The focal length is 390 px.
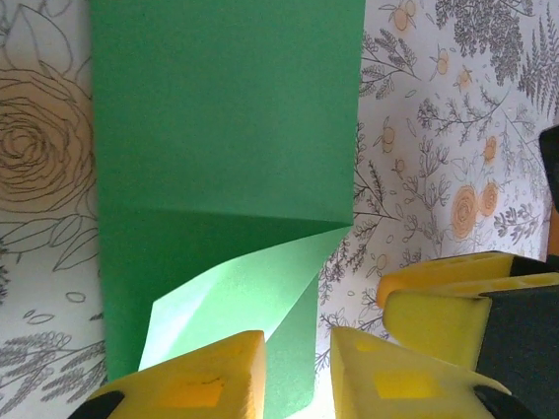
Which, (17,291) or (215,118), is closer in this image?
(17,291)

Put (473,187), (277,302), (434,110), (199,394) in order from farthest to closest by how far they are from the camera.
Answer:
(473,187) → (434,110) → (277,302) → (199,394)

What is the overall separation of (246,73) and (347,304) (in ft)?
0.408

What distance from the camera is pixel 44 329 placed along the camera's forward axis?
11.3 centimetres

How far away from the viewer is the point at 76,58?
0.109 m

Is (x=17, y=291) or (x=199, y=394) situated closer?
(x=199, y=394)

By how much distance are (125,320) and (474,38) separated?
26.3 cm

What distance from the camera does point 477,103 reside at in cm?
26.2

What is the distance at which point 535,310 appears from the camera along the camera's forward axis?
11.7cm

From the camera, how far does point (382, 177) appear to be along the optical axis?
0.204 m

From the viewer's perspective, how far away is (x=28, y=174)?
0.106 meters

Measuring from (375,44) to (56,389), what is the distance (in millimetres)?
191

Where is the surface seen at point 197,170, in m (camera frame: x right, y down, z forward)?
(-0.028, -0.014, 0.135)

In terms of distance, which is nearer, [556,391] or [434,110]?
[556,391]

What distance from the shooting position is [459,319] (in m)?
0.124

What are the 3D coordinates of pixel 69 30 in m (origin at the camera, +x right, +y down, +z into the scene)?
(-0.058, -0.050, 0.107)

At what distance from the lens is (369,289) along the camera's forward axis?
0.210 metres

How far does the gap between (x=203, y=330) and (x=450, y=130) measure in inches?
7.73

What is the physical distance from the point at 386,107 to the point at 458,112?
0.257 feet

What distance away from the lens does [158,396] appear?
2.64 inches

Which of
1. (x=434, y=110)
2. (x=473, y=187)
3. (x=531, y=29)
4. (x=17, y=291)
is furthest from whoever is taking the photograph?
(x=531, y=29)

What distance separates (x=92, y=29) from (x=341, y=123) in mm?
108

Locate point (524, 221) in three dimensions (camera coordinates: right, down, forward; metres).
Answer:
(0.228, 0.011, 0.349)
